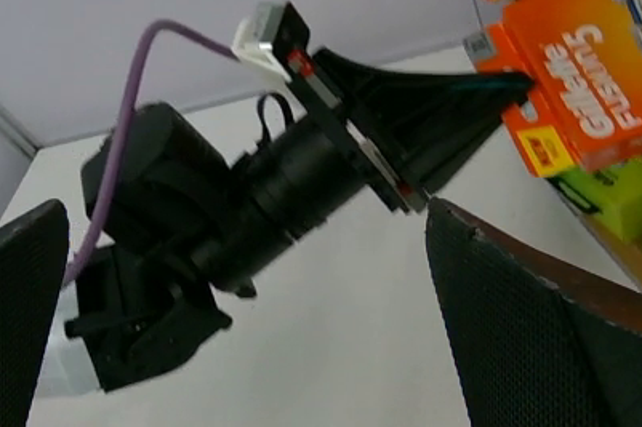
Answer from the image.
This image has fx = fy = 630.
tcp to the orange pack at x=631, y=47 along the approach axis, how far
6.0 inches
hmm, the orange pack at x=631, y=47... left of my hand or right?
right
